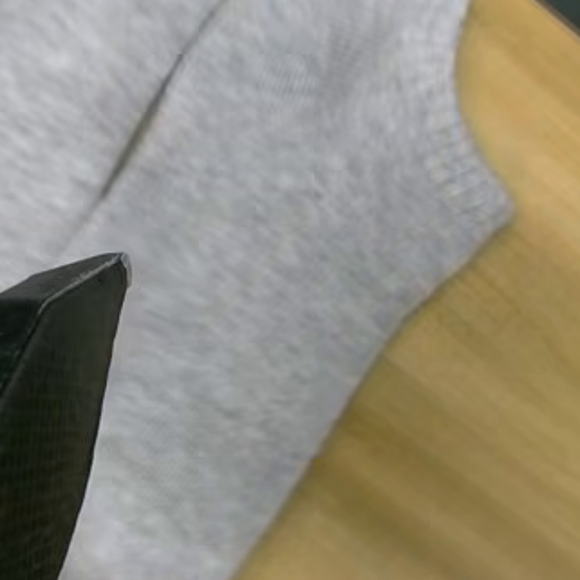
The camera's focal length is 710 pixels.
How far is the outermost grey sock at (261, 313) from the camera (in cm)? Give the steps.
Actual span ≈ 7.9 cm
Opposite edges: (109, 196), (356, 387)
Span in the image = √((356 − 109)² + (387 − 196)²) = 312 px
Distance from the camera = focal length × actual span / span in the image = 710 × 7.9 / 312 = 18.0 cm
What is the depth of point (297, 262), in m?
0.18
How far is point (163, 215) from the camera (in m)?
0.17
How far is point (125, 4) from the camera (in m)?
0.17
